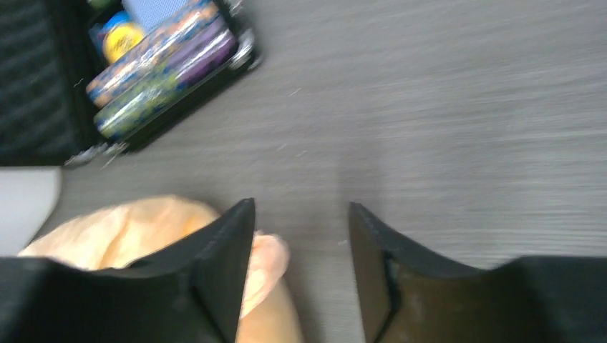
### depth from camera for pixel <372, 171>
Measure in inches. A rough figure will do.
approximately 11 in

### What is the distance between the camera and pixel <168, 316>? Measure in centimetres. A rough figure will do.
approximately 7 cm

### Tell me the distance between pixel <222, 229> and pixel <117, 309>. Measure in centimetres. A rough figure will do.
approximately 6 cm

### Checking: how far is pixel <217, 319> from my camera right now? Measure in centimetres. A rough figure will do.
approximately 10 cm

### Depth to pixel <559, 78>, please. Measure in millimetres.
approximately 234 mm

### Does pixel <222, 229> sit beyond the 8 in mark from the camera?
no

